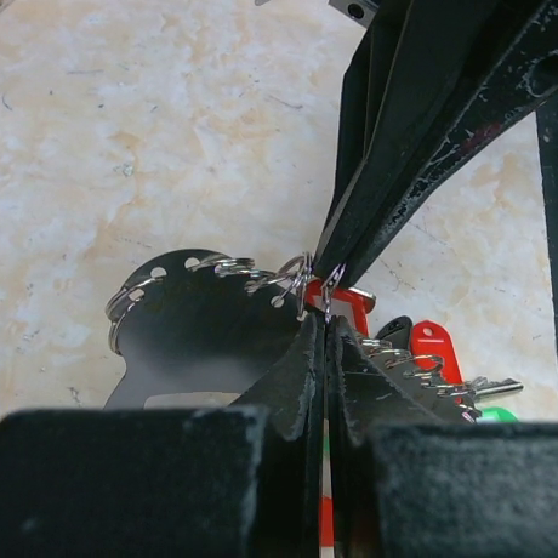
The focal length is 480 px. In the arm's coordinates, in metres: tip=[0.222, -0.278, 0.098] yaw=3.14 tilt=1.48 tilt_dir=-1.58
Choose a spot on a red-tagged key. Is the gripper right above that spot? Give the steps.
Red-tagged key: at (431, 340)
Spot straight below the gripper: (315, 415)
Error right in the image ≈ 0.057 m
Error up in the image ≈ 0.036 m
Image right, in the arm's axes = (cos(yaw), sin(yaw)) = (cos(3.14), sin(3.14)) = (-1.000, 0.002)
Image up, in the arm's axes = (-sin(yaw), cos(yaw)) = (-0.002, -1.000)
Move = error right × image right + error up × image up = 0.057 × (-1.000, 0.002) + 0.036 × (-0.002, -1.000) = (-0.057, -0.036) m
New position = tip + move = (0.222, -0.278) + (-0.057, -0.036) = (0.165, -0.314) m
Distance to move = √((-0.057)² + (-0.036)²) = 0.067 m
Lined up (within 0.02 m)? 0.067 ≥ 0.02, so no
